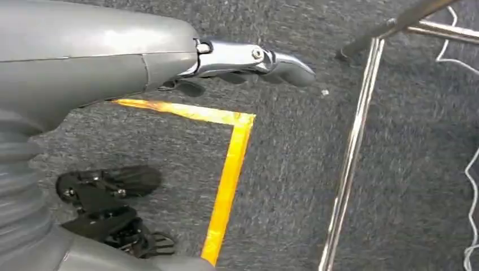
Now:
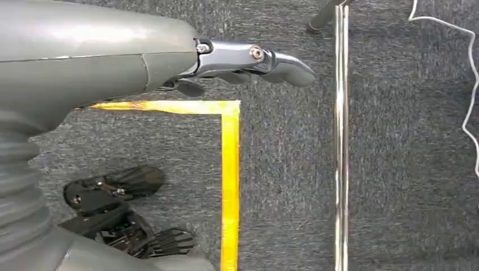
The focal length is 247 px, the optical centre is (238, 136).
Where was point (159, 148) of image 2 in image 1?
[163, 150]
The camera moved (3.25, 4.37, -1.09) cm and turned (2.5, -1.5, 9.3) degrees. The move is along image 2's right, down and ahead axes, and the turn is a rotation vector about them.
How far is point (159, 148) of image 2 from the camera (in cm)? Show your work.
Same point in image 1: (163, 150)
Lens distortion: small
Without the rotation = (163, 150) rotated by (-2.5, 1.5, -9.3) degrees = (174, 172)
Parallax in y = 172 - 148 = 24 px
Pixels from centre = 172 - 136 = 36 px
Depth = (focal length * move down - pixels from centre * move ahead) / parallax = (247 * 4.37 - 36 * (-1.09)) / 24 = (1079.39 - (-39.24)) / 24 = 1118.63 / 24 = 46.6 cm
